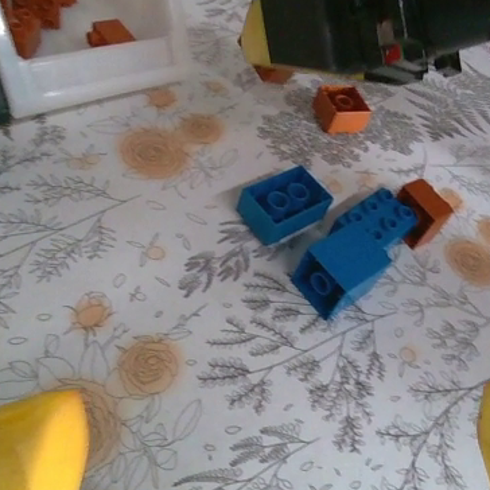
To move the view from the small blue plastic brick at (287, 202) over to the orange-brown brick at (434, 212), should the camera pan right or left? right
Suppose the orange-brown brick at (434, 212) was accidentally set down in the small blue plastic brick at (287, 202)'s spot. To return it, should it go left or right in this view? right
